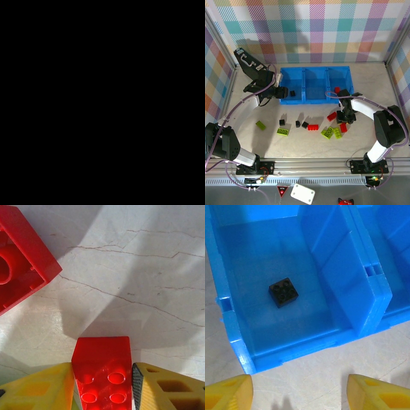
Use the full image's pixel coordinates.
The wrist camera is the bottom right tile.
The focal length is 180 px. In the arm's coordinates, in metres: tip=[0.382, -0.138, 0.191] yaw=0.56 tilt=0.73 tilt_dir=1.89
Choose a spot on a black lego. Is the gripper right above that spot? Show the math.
Black lego: pixel (284, 292)
Where the gripper would land: (273, 371)
Error right in the picture ≈ 0.009 m
Error up in the picture ≈ 0.109 m
Picture right, in the arm's axes = (cos(yaw), sin(yaw)) = (cos(0.56), sin(0.56)) = (0.847, 0.531)
Picture up, in the arm's axes = (-sin(yaw), cos(yaw)) = (-0.531, 0.847)
Move = error right × picture right + error up × picture up = 0.009 × (0.847, 0.531) + 0.109 × (-0.531, 0.847) = (-0.050, 0.097) m
New position = tip + move = (0.382, -0.138) + (-0.050, 0.097) = (0.332, -0.041) m
Distance to move = √((-0.050)² + 0.097²) = 0.109 m
Lined up (within 0.02 m)? 0.109 ≥ 0.02, so no
